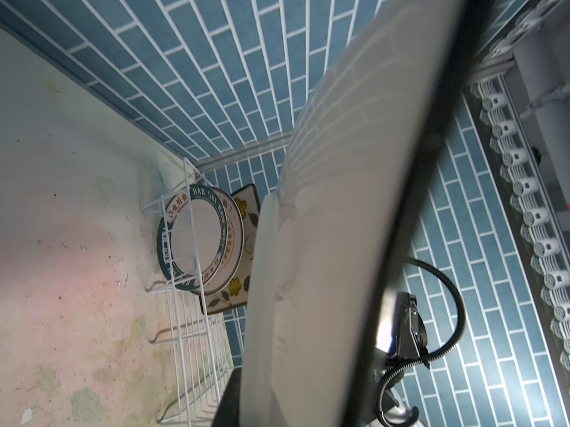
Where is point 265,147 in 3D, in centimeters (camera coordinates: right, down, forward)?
(-6.7, -19.2, 82.6)

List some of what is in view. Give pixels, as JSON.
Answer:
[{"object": "flowered square plate", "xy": [246, 216]}, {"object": "white wire dish rack", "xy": [188, 338]}]

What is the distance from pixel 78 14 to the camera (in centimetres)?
32.4

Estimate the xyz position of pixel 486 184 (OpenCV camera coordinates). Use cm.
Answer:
(55.1, -7.1, 76.9)

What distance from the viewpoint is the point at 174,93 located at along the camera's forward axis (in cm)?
51.3

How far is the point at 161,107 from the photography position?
1.753 feet

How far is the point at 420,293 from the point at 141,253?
733 millimetres

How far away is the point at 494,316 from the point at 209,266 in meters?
0.77

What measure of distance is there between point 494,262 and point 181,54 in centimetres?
88.5

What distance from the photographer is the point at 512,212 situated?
752mm

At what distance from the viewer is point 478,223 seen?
0.76 meters

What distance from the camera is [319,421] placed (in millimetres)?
59

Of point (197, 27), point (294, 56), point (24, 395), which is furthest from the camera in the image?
point (294, 56)

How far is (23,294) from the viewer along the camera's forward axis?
22.3 cm

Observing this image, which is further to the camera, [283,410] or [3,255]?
[3,255]

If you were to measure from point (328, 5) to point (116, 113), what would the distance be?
1.342 ft

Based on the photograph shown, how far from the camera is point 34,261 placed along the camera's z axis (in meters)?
0.24

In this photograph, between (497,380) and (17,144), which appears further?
(497,380)
